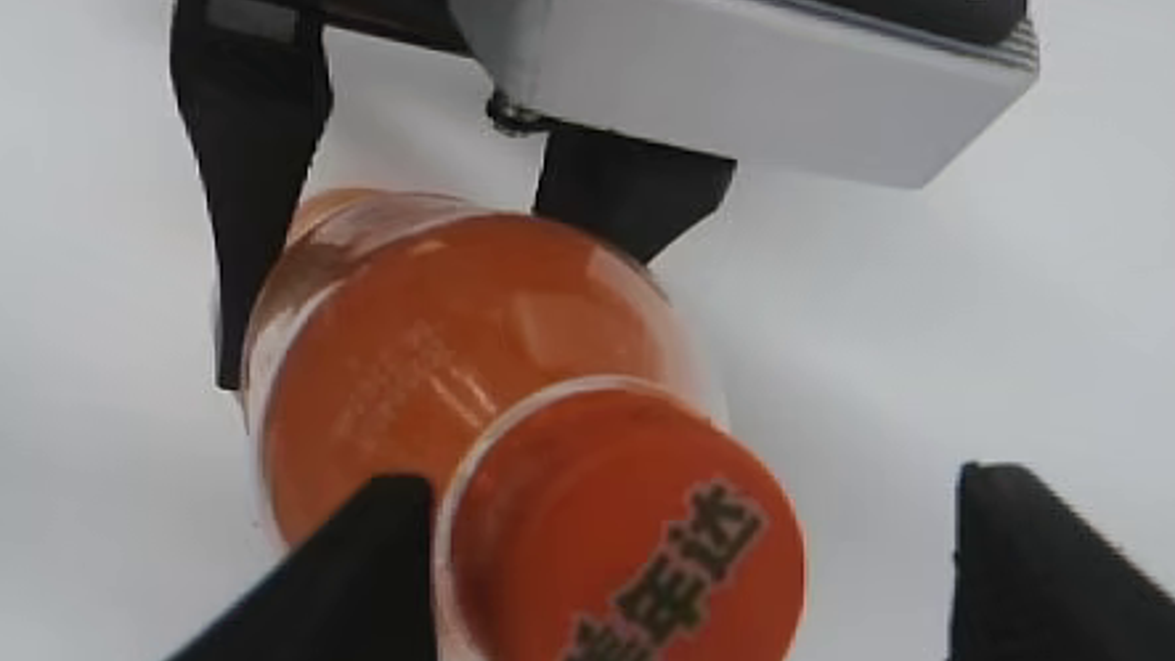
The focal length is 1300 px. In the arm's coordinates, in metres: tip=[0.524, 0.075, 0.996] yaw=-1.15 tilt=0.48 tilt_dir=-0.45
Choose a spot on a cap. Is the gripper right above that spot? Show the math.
Cap: pixel (637, 564)
Where the gripper would land: (704, 573)
Gap right in the image ≈ -0.009 m
Gap up in the image ≈ 0.004 m
Image right, in the arm's axes = (cos(yaw), sin(yaw)) = (cos(-1.15), sin(-1.15)) = (0.408, -0.913)
Image up, in the arm's axes = (-sin(yaw), cos(yaw)) = (0.913, 0.408)
Move = gap right × image right + gap up × image up = -0.009 × (0.408, -0.913) + 0.004 × (0.913, 0.408) = (0.000, 0.010) m
Goal = tip + move = (0.524, 0.075) + (0.000, 0.010) = (0.524, 0.085) m
Distance to move = √(0.000² + 0.010²) = 0.010 m
Lined up (within 0.02 m)? 0.010 < 0.02, so yes
